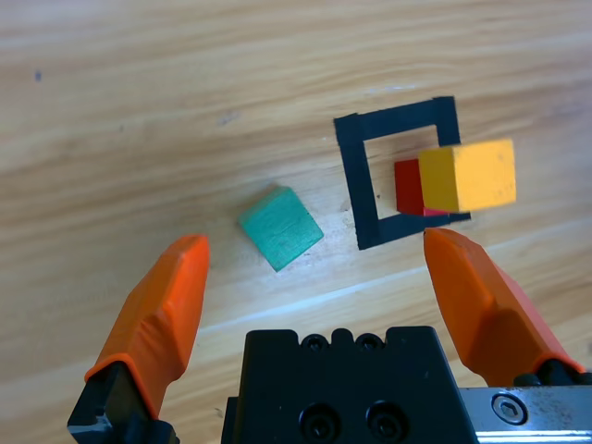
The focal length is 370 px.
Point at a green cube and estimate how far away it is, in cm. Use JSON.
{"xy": [282, 228], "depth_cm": 23.2}
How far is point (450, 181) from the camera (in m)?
0.215
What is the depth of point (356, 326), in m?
0.295
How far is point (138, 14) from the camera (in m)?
0.239
